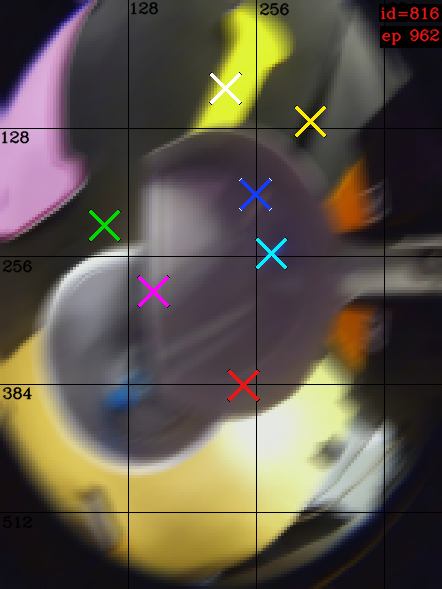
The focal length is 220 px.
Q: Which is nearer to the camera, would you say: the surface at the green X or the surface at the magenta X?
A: surface at the magenta X
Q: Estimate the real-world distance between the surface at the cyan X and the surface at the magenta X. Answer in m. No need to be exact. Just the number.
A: 0.11
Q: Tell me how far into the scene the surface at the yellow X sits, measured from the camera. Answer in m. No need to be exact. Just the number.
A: 0.34
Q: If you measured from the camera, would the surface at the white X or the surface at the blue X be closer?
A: surface at the blue X
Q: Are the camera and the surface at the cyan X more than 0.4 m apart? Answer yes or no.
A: no
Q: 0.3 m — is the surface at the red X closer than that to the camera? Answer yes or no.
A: yes
